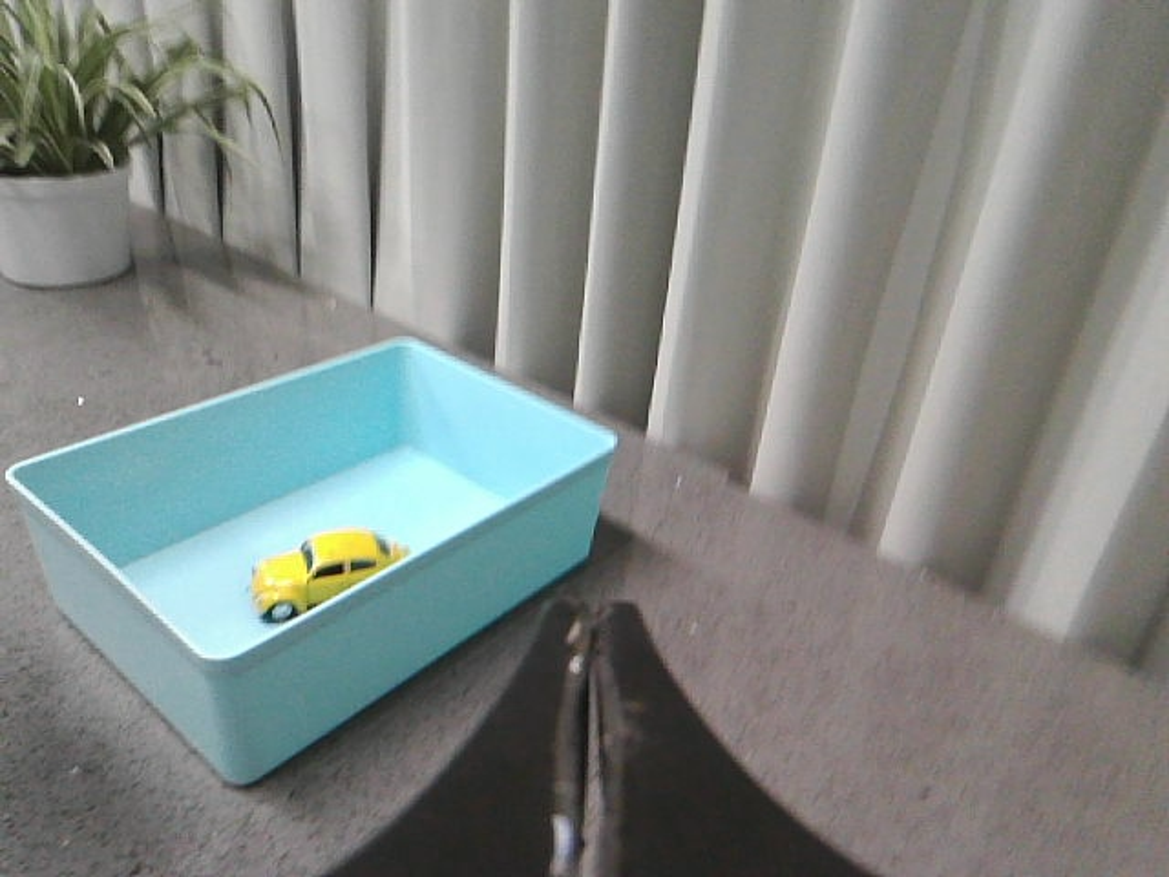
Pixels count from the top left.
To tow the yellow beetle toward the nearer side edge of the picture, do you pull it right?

no

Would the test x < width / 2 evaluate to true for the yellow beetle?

yes

